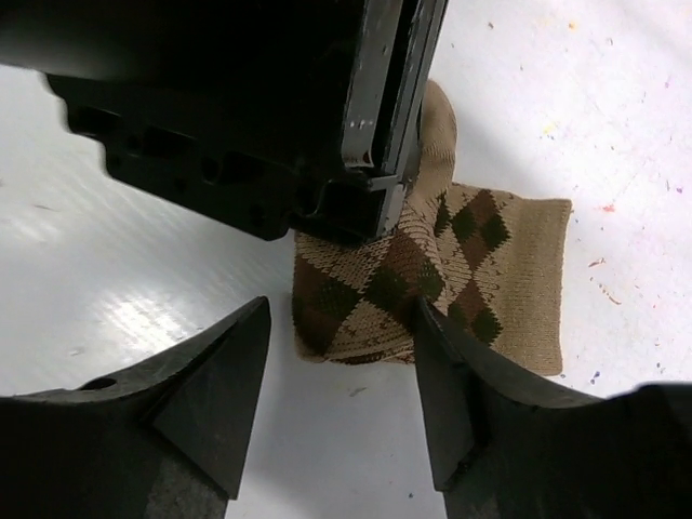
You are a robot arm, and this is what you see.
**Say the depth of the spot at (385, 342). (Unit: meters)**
~0.141 m

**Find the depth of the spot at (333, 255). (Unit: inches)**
~5.3 in

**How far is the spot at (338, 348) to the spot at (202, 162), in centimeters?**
~8.3 cm

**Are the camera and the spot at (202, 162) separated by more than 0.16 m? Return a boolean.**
False

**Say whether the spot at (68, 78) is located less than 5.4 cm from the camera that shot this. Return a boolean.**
False

